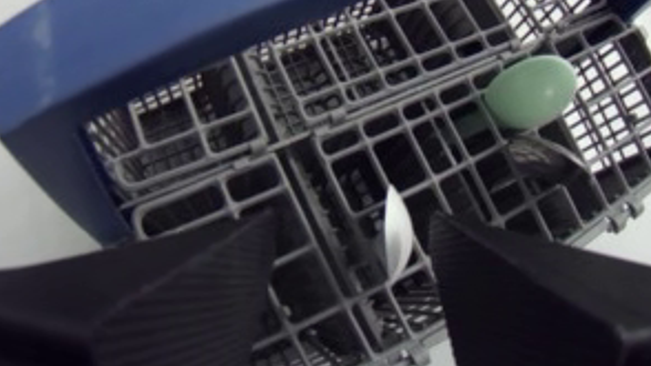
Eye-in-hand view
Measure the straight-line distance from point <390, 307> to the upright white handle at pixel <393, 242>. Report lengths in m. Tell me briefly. I'd say 0.020m.
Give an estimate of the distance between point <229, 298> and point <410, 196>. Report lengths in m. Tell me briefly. Somewhere around 0.086m.
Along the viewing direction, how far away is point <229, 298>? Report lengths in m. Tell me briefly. It's about 0.091m away.
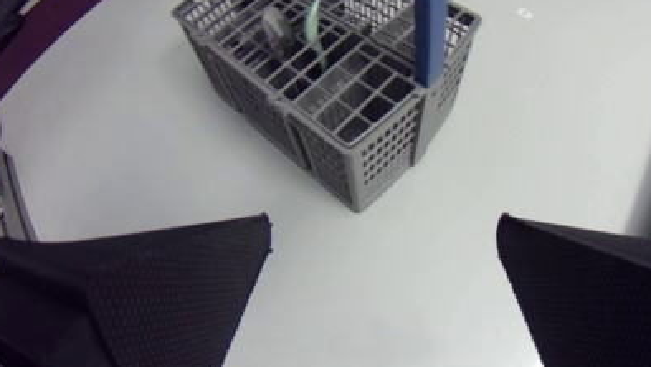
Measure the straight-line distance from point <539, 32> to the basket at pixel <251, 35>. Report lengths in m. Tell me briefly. I'd say 0.342m.
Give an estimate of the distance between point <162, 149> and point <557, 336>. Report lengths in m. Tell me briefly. Somewhere around 0.383m.
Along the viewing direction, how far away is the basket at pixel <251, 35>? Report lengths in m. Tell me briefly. It's about 0.257m away.
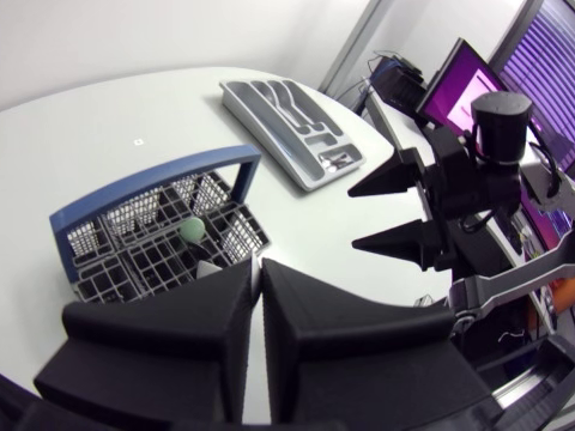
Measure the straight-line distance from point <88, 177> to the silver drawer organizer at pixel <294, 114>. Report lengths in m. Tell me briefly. I'd say 0.576m.
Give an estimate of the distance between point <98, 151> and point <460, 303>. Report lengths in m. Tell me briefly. Somewhere around 0.714m.
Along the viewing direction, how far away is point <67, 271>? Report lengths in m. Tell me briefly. It's about 0.173m away.
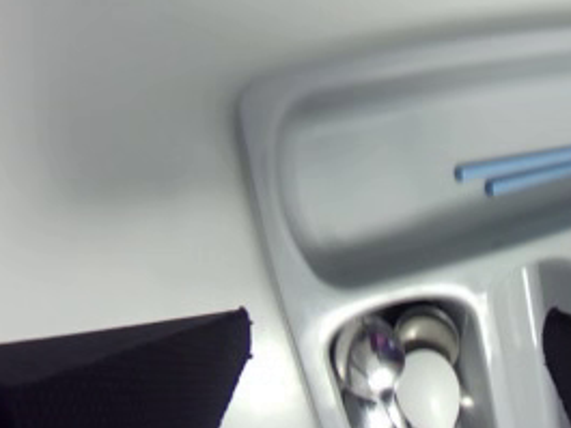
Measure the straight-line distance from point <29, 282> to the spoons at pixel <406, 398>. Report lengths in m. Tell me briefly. I'd say 0.171m.
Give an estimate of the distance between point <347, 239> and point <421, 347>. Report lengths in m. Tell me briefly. Somewhere around 0.054m.
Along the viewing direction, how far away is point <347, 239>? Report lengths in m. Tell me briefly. It's about 0.205m away.
